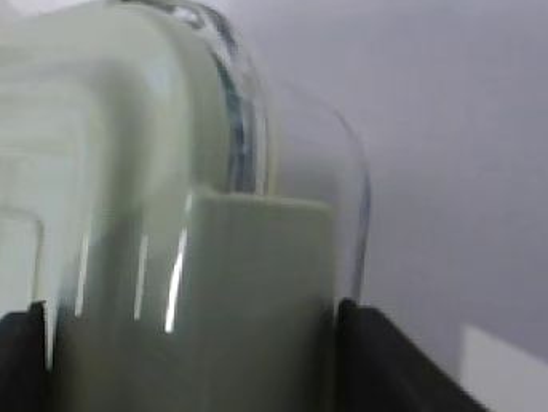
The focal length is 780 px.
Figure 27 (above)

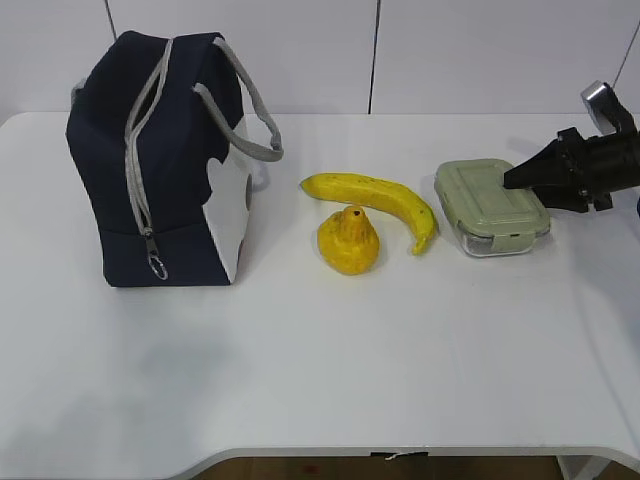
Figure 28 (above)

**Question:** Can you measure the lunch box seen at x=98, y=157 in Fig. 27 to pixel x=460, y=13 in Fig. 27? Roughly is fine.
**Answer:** roughly 3 inches

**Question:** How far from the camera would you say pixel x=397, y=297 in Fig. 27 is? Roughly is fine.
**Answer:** roughly 6 inches

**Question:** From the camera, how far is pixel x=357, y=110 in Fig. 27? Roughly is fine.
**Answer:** roughly 7 inches

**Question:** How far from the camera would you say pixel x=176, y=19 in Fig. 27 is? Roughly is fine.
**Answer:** roughly 5 inches

